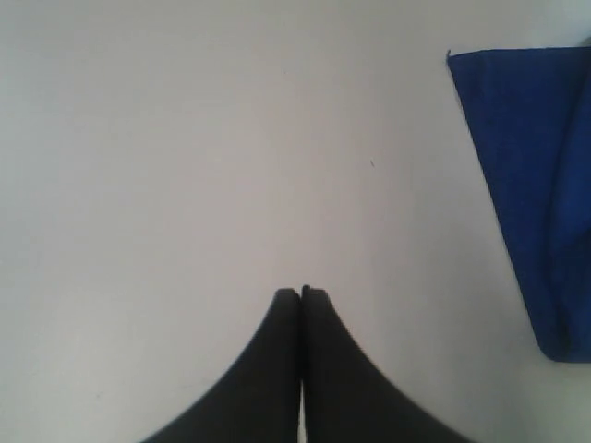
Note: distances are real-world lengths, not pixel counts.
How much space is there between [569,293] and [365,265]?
16.5 centimetres

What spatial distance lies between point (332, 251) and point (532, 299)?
0.166 meters

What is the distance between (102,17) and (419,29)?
334mm

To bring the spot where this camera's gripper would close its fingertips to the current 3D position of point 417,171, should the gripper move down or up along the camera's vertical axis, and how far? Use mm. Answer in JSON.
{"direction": "up", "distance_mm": 60}

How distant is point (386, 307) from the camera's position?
0.364m

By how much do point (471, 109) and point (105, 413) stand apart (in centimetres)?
40.7

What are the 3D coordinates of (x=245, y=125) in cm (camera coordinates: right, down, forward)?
(-4.6, -7.1, 42.7)

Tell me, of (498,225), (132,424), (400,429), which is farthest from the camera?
(498,225)

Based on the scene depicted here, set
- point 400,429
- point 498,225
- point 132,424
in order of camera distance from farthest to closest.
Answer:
point 498,225, point 132,424, point 400,429

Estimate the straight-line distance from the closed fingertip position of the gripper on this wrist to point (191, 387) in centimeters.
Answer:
24.3

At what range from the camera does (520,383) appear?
34.7cm

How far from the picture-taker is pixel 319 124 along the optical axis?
1.426ft

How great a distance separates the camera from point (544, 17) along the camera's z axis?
0.519 metres

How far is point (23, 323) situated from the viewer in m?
0.336

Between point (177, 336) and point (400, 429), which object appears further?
point (177, 336)

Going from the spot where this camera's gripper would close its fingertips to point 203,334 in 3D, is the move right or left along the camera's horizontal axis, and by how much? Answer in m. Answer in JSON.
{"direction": "left", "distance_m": 0.070}

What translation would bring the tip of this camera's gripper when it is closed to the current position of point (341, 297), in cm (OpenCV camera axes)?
(3.6, 4.6, 24.4)

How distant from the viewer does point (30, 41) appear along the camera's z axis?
448 millimetres

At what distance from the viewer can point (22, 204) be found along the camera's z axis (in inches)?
14.77

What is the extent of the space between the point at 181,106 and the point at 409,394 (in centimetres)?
31.4

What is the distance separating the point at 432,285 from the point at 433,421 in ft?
1.073

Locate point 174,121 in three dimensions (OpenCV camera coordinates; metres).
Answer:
(-0.111, -0.074, 0.422)

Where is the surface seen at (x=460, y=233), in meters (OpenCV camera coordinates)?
(0.145, 0.028, 0.397)

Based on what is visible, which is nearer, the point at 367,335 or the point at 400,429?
the point at 400,429

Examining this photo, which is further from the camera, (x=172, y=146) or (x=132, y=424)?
(x=172, y=146)

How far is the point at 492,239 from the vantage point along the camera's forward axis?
39.7 cm

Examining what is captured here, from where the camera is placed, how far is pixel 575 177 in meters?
0.410
